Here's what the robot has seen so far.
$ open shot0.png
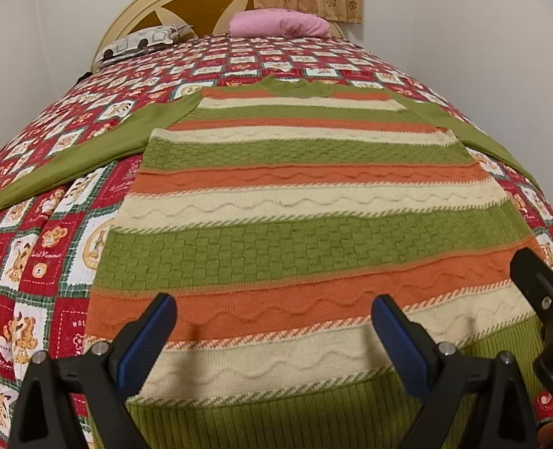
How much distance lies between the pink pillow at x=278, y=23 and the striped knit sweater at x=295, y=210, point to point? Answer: 128.0 cm
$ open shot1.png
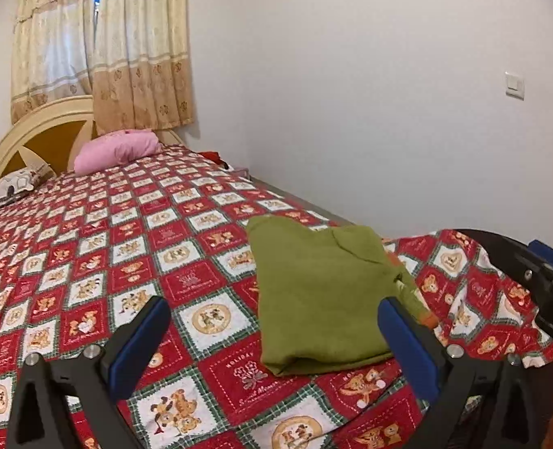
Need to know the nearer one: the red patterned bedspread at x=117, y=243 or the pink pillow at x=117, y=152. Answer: the red patterned bedspread
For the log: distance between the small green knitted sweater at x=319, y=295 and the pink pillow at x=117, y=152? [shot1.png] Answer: 136.8 cm
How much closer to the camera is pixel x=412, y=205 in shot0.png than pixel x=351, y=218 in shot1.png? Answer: 137.6 cm
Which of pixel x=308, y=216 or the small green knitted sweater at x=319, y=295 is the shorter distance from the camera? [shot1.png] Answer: the small green knitted sweater at x=319, y=295
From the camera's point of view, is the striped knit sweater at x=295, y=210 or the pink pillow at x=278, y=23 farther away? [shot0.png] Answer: the pink pillow
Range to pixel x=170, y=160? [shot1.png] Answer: 113.9 cm
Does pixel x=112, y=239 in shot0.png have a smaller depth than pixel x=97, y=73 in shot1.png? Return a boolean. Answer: true
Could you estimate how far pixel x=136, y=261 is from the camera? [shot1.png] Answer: 41.3 cm
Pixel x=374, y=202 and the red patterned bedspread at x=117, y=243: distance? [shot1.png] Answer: 131.9 cm
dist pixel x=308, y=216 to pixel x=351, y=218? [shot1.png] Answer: 104.9 cm
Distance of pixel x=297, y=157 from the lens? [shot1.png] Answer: 176.3 cm
